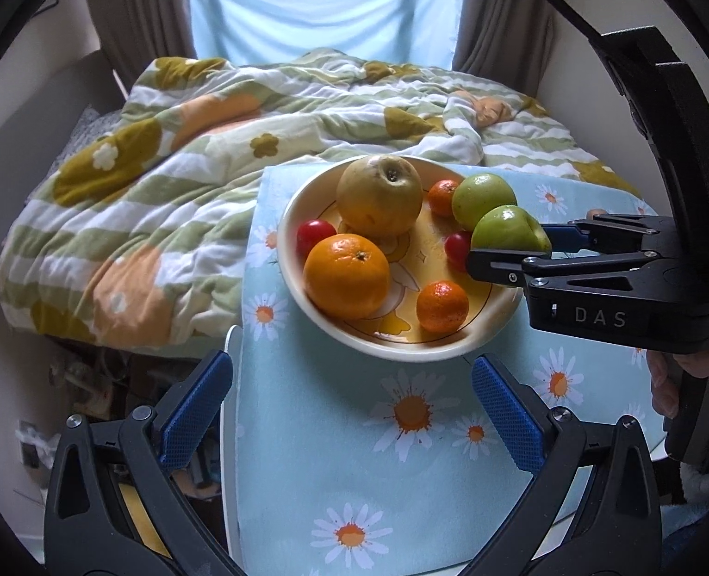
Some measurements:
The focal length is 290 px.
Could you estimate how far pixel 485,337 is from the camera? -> 17.2 centimetres
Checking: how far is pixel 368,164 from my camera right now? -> 20.2 centimetres
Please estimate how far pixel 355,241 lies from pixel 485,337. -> 10.7 centimetres
